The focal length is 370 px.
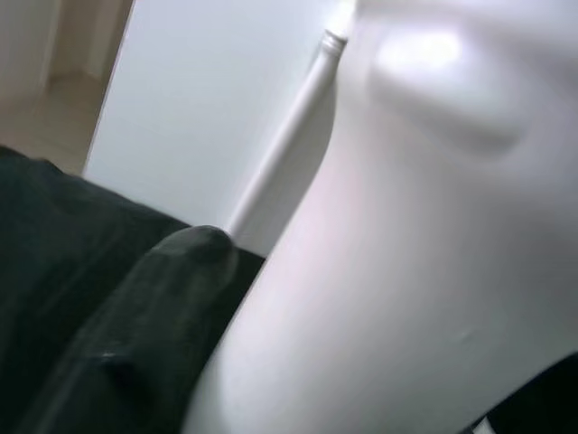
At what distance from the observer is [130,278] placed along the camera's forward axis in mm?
67

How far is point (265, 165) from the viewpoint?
0.619 metres

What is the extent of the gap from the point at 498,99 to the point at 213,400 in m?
0.064

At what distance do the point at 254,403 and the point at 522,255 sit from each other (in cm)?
4.8

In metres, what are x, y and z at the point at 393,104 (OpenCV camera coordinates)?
(0.014, -0.015, 0.050)

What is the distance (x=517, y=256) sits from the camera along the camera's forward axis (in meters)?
0.049

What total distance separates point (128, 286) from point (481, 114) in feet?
0.200

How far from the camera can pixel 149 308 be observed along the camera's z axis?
6.2cm

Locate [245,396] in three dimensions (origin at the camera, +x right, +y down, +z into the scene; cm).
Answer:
(-0.8, 3.1, 6.4)

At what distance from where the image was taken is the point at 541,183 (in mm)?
45

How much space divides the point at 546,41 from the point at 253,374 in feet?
0.207

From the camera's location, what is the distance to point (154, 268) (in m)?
0.068

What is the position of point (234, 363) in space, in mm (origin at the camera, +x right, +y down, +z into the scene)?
(-10, 26, 65)

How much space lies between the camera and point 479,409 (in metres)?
0.064

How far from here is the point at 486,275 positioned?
0.051 meters

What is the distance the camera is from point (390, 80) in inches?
1.94
